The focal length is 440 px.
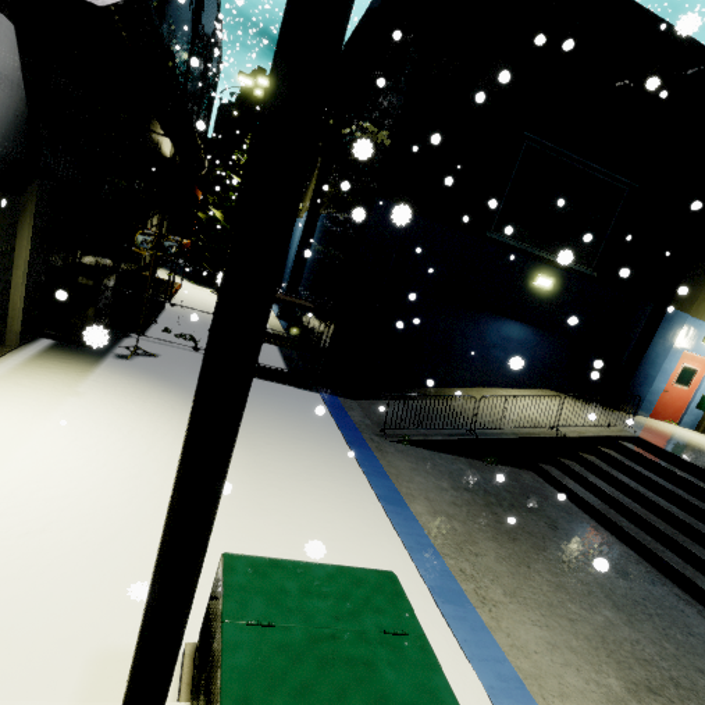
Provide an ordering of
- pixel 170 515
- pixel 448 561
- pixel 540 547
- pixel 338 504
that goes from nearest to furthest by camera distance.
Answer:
pixel 170 515, pixel 448 561, pixel 338 504, pixel 540 547

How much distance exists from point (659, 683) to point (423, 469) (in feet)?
15.0

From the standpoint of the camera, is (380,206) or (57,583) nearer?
(57,583)

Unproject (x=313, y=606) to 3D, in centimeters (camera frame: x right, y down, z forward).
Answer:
(-26, 166, 275)

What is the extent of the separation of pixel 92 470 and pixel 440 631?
446 centimetres

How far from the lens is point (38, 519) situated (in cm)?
416

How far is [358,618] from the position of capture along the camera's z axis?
110 inches

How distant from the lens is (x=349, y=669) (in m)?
2.37

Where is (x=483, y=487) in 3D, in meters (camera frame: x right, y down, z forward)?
(2.57, 2.72, 8.79)

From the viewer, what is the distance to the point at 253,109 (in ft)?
86.3

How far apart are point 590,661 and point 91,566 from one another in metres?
5.34

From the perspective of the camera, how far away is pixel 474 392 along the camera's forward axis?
13572 millimetres

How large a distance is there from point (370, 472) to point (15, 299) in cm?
720

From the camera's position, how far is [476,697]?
3831 millimetres

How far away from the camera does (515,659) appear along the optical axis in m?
4.43

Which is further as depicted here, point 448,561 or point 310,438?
point 310,438

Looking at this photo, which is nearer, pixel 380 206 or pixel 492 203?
pixel 492 203

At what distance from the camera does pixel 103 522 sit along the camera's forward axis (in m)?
4.43

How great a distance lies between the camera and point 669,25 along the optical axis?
1162 cm

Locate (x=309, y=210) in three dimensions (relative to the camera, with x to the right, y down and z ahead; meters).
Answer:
(-2.02, -6.27, 20.59)

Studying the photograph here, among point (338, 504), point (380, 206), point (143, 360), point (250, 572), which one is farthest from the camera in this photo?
point (380, 206)

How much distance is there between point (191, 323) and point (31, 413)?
9.03 m

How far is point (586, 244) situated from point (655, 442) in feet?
19.9
